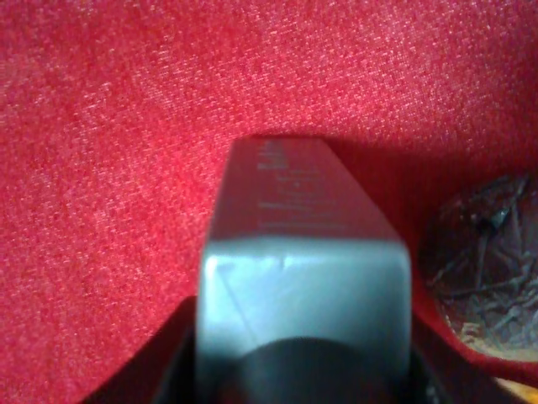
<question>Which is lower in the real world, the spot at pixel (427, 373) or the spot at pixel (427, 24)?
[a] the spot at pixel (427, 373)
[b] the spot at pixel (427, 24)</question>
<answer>[b] the spot at pixel (427, 24)</answer>
